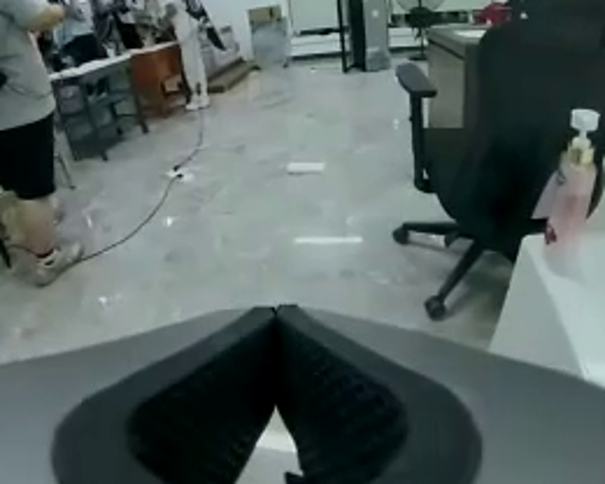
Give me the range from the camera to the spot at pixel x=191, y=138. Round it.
about 9 feet
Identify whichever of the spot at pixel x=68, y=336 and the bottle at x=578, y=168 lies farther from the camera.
the spot at pixel x=68, y=336
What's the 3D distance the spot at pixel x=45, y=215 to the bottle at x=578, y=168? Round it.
about 5 feet
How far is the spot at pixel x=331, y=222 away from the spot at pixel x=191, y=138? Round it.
about 6 feet
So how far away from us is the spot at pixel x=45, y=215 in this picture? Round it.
about 4 feet
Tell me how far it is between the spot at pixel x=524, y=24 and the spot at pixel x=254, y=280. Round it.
about 4 feet
